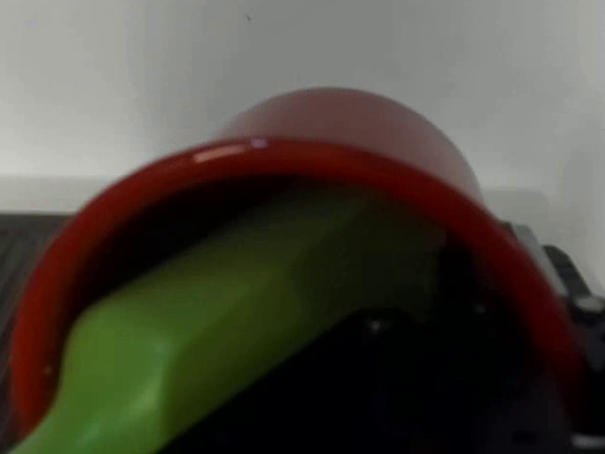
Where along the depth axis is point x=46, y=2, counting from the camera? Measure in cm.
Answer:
Maybe 43.0cm.
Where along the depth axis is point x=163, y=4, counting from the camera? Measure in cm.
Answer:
Maybe 43.0cm.
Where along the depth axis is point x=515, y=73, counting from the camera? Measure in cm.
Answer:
Maybe 45.0cm.
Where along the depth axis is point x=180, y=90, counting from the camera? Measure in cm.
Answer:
Maybe 45.8cm.
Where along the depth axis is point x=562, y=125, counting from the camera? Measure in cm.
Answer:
Maybe 46.8cm.
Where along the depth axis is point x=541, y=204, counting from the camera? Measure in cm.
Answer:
Maybe 48.7cm.
